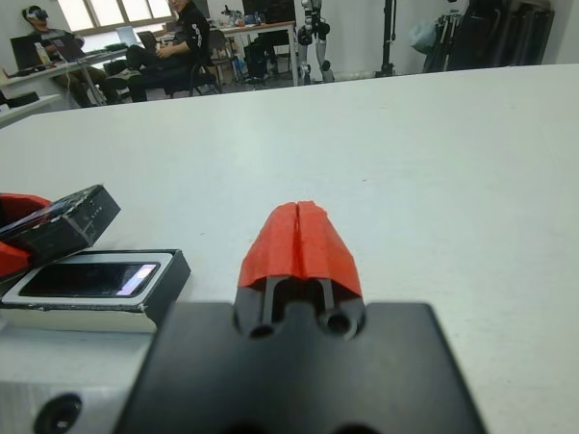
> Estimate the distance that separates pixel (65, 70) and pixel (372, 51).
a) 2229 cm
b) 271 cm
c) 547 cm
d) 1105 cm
b) 271 cm
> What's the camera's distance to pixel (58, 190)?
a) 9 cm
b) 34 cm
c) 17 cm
b) 34 cm
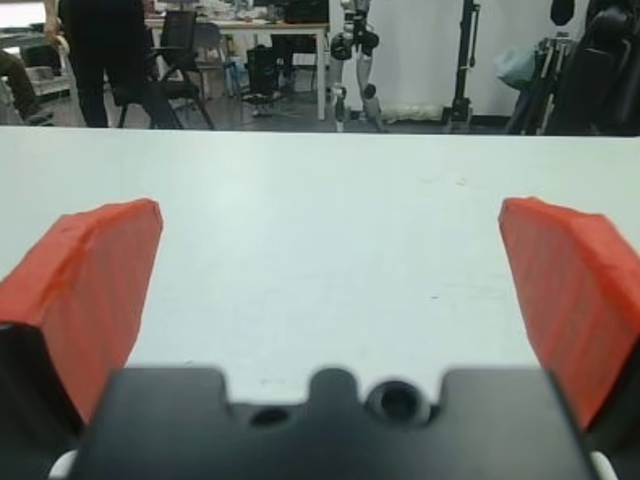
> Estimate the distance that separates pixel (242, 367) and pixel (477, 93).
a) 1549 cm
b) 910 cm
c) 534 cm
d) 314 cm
d) 314 cm
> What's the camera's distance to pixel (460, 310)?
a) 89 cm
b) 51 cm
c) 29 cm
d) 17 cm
c) 29 cm
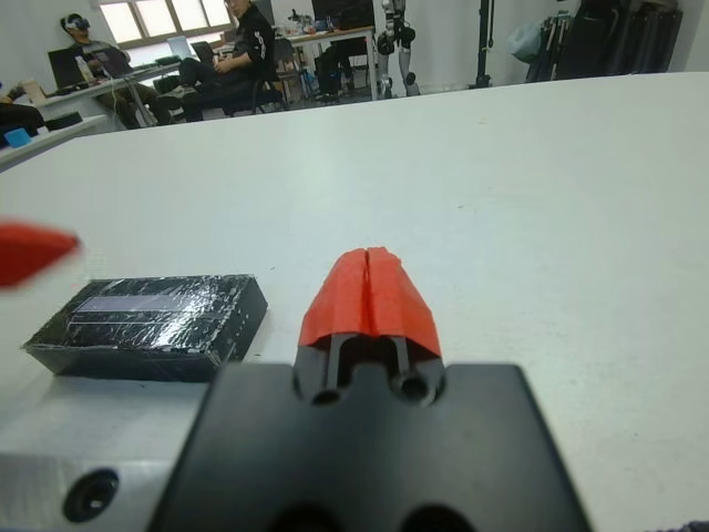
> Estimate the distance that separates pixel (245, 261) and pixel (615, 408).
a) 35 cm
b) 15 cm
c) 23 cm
c) 23 cm
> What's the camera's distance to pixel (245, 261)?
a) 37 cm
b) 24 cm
b) 24 cm
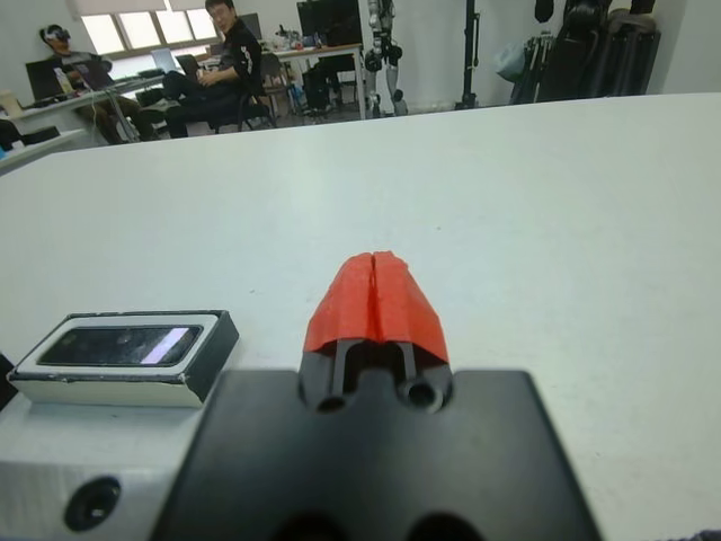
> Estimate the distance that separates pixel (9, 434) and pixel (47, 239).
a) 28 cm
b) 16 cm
a) 28 cm
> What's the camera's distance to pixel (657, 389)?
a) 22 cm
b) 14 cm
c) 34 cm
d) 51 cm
b) 14 cm
